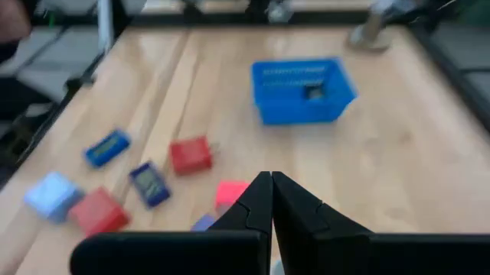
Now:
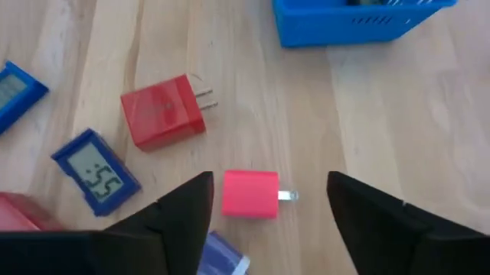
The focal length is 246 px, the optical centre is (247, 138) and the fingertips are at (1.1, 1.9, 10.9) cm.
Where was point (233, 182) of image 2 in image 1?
[223, 186]
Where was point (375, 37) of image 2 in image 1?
[320, 118]
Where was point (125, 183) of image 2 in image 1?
[163, 190]
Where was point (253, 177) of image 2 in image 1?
[234, 184]
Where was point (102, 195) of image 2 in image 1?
[149, 195]
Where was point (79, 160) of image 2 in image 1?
[141, 177]
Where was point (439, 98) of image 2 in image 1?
[365, 153]
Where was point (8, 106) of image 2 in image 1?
[108, 150]
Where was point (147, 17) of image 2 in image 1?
[189, 108]
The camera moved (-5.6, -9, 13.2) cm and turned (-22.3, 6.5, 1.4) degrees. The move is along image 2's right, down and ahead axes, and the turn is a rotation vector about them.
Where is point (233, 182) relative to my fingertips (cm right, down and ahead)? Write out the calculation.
Match in image 1: (223, 186)
Lens distortion: small
Without the rotation = (223, 186) rotated by (22.3, -6.5, -1.4) degrees = (194, 90)
Shift in y = 90 - 182 = -92 px
Pixels from centre = 90 - 138 = -48 px
Depth = (focal length * move down - pixels from centre * move ahead) / shift = (246 * (-9) - (-48) * 13.2) / (-92) = (-2214 - (-633.6)) / (-92) = -1580.4 / (-92) = 17.2 cm
Right of the camera = (x - centre x) * depth / focal length = (233 - 247) * 17.2 / 246 = -1.0 cm
Down from the camera = (y - centre y) * depth / focal length = (182 - 138) * 17.2 / 246 = 3.1 cm
Offset = (right, down, depth) - fingertips = (-1.0, 3.1, 17.2) - (1.1, 1.9, 10.9) = (-2.1, 1.2, 6.3) cm
Would the fingertips close on that exact spot? no
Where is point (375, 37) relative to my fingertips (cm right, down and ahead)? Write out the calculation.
Match in image 1: (320, 118)
Lens distortion: small
Without the rotation = (320, 118) rotated by (22.3, -6.5, -1.4) degrees = (295, 13)
Shift in x = 295 - 375 = -80 px
Pixels from centre = 295 - 247 = 48 px
Depth = (focal length * move right - pixels from centre * move ahead) / shift = (246 * (-5.6) - 48 * 13.2) / (-80) = (-1377.6 - 633.6) / (-80) = -2011.2 / (-80) = 25.1 cm
Right of the camera ~ 13.3 cm
Down from the camera ~ -10.5 cm
Offset = (right, down, depth) - fingertips = (13.3, -10.5, 25.1) - (1.1, 1.9, 10.9) = (12.2, -12.4, 14.2) cm
Would the fingertips close on that exact spot? no
